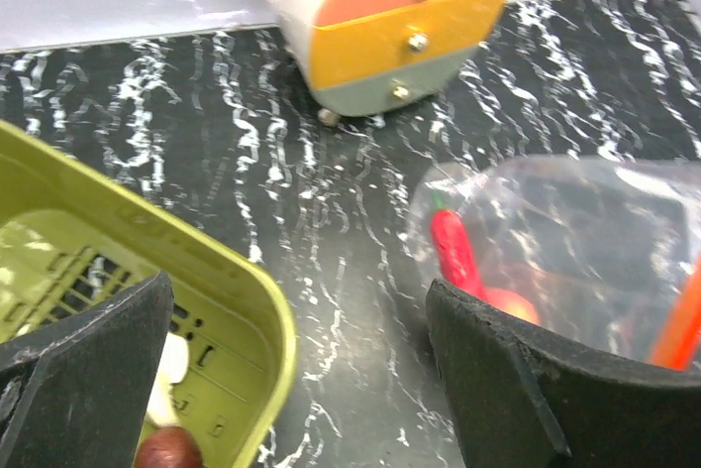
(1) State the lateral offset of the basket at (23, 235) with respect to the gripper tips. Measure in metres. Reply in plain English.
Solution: Around 0.308m left.
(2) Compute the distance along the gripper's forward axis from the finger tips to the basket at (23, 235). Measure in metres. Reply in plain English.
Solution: Something like 0.215m.
